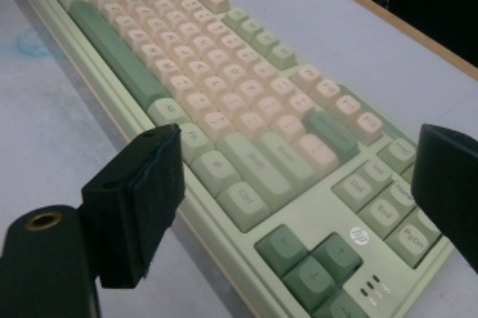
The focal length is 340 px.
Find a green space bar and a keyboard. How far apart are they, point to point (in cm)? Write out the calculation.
Green space bar: pixel (137, 79), depth ≈ 20.3 cm
Keyboard: pixel (328, 248), depth ≈ 15.7 cm
Offset in the image plane ≈ 13.9 cm
Depth offset = 20.3 - 15.7 = 4.6 cm
Distance = √(offset in the image plane² + depth offset²) = √(13.9² + 4.6²) = 14.6 cm
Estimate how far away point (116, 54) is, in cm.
21.5
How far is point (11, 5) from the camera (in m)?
0.27
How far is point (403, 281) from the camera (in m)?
0.16
